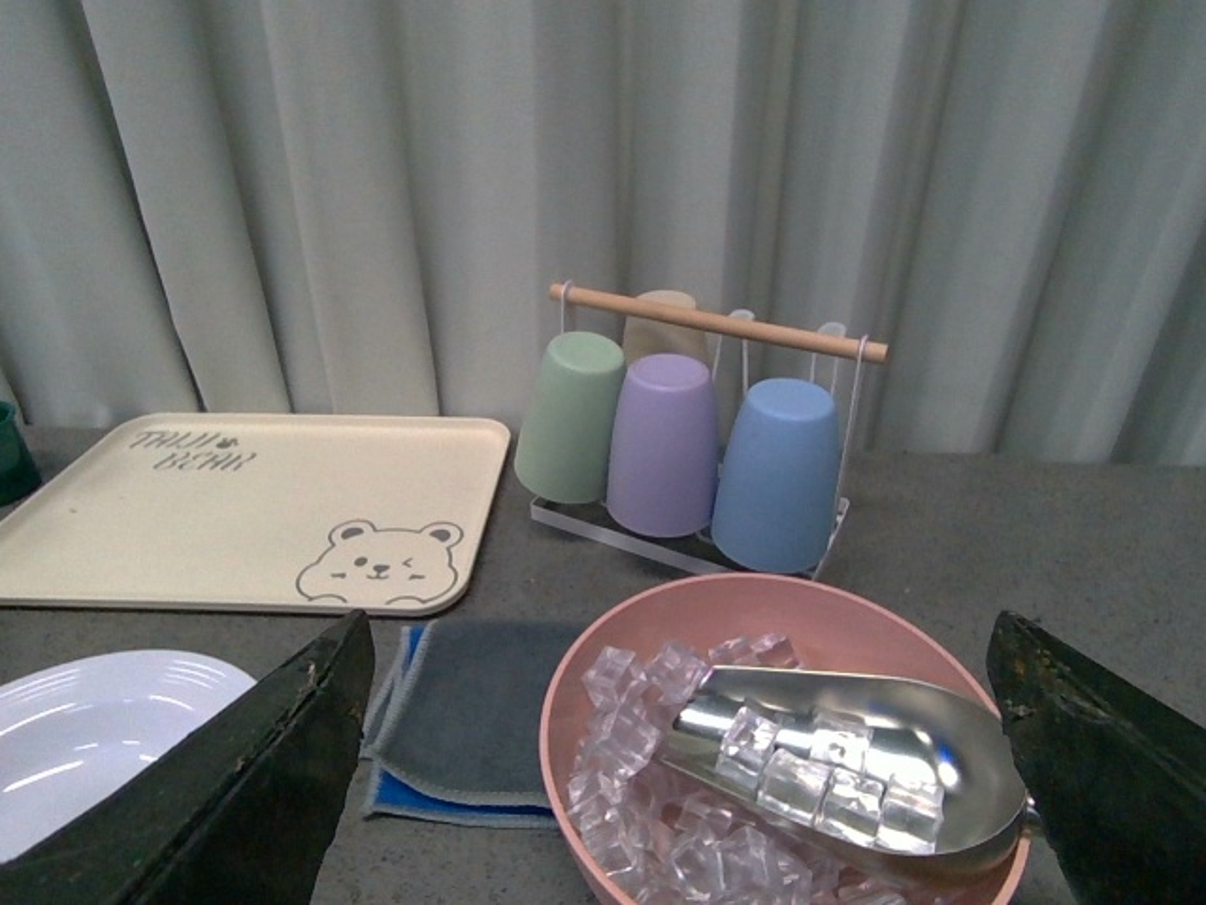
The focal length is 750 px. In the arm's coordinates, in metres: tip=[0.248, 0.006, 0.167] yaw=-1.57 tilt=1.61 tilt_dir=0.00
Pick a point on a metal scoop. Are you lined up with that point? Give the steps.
Metal scoop: at (931, 734)
Where the gripper would land if it went straight down: below the image
Error right in the image: about 0.124 m
Error up in the image: about 0.145 m
Image right, in the arm's axes = (cos(yaw), sin(yaw)) = (cos(-1.57), sin(-1.57)) = (0.001, -1.000)
Image up, in the arm's axes = (-sin(yaw), cos(yaw)) = (1.000, 0.001)
Move = error right * image right + error up * image up = 0.124 * (0.001, -1.000) + 0.145 * (1.000, 0.001) = (0.145, -0.124) m
Goal = tip + move = (0.248, 0.006) + (0.145, -0.124) = (0.393, -0.118) m
Length of the move = sqrt(0.145^2 + (-0.124)^2) = 0.191 m
Lined up (within 0.02 m)? 0.191 >= 0.02, so no
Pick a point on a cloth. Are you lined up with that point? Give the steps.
Cloth: at (455, 715)
Where the gripper would land if it went straight down: below the image
Error right in the image: about -0.101 m
Error up in the image: about 0.235 m
Image right, in the arm's axes = (cos(yaw), sin(yaw)) = (cos(-1.57), sin(-1.57)) = (0.001, -1.000)
Image up, in the arm's axes = (-sin(yaw), cos(yaw)) = (1.000, 0.001)
Move = error right * image right + error up * image up = -0.101 * (0.001, -1.000) + 0.235 * (1.000, 0.001) = (0.235, 0.101) m
Goal = tip + move = (0.248, 0.006) + (0.235, 0.101) = (0.483, 0.107) m
Length of the move = sqrt(0.235^2 + 0.101^2) = 0.256 m
Lined up (within 0.02 m)? 0.256 >= 0.02, so no
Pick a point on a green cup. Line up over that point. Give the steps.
Green cup: at (562, 447)
Where the gripper would land if it went straight down: below the image
Error right in the image: about -0.042 m
Error up in the image: about 0.387 m
Image right, in the arm's axes = (cos(yaw), sin(yaw)) = (cos(-1.57), sin(-1.57)) = (0.001, -1.000)
Image up, in the arm's axes = (-sin(yaw), cos(yaw)) = (1.000, 0.001)
Move = error right * image right + error up * image up = -0.042 * (0.001, -1.000) + 0.387 * (1.000, 0.001) = (0.387, 0.042) m
Goal = tip + move = (0.248, 0.006) + (0.387, 0.042) = (0.635, 0.048) m
Length of the move = sqrt(0.387^2 + 0.042^2) = 0.389 m
Lined up already (within 0.02 m)? 0.389 >= 0.02, so no
